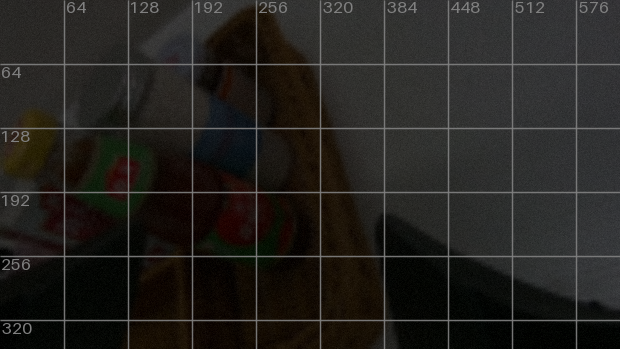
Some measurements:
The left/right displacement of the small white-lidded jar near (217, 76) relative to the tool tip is 4 cm to the left.
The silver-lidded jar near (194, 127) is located 14 cm from the end effector's fingertips.
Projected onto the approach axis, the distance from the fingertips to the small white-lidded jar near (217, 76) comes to 19 cm.
